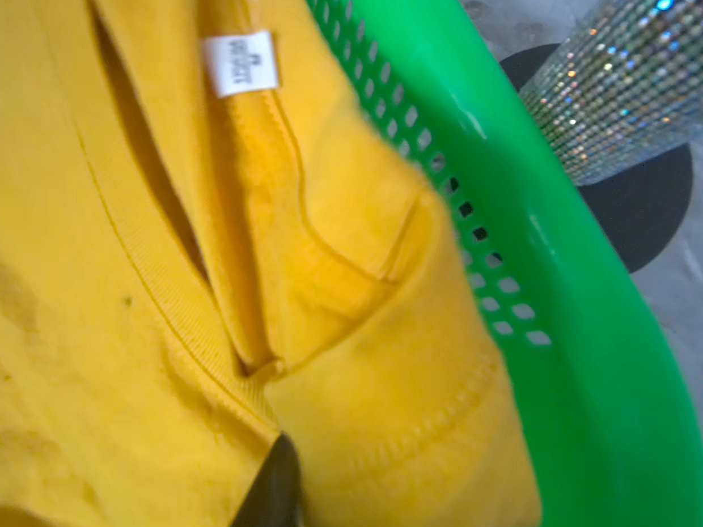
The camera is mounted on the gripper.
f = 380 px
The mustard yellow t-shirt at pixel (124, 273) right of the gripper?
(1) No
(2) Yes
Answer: 1
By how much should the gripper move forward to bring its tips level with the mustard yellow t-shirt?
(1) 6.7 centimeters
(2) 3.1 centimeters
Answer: 2
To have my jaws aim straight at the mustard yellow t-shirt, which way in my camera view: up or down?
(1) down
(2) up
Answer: 2
